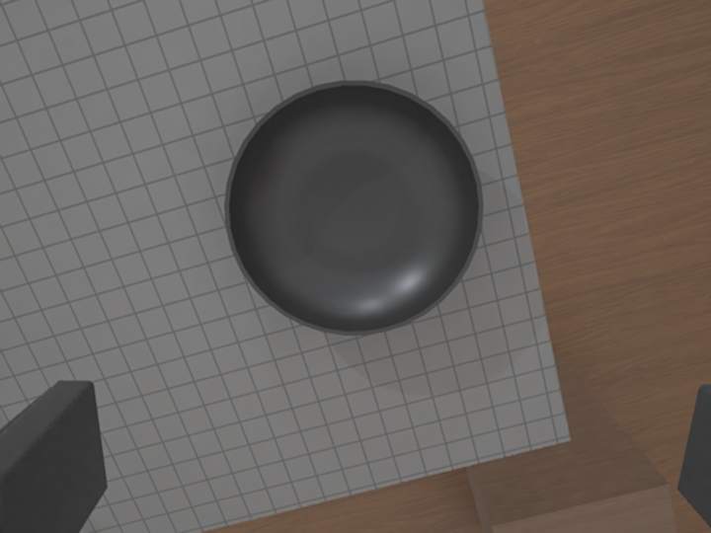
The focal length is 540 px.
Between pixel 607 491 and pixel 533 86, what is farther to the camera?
pixel 533 86

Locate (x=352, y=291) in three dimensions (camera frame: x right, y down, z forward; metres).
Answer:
(-0.002, 0.018, 0.393)

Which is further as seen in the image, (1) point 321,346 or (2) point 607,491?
(2) point 607,491

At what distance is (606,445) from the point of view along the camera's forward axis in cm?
107.7

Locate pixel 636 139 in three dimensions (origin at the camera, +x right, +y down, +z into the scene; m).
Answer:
(0.673, -0.304, 1.304)

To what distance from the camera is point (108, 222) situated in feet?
1.28

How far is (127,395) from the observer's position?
430 millimetres

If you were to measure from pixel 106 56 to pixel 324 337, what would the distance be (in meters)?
0.24

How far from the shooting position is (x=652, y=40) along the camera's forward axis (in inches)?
48.85

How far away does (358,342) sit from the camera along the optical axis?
1.374 ft

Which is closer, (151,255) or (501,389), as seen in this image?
(151,255)

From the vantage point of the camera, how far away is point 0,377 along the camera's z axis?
0.42 metres

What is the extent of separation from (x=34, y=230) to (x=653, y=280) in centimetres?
142.7

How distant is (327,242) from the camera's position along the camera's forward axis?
0.39 meters

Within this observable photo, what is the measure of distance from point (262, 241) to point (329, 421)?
0.530 ft

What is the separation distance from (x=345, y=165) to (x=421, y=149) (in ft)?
0.17

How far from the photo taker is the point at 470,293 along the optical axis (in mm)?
408
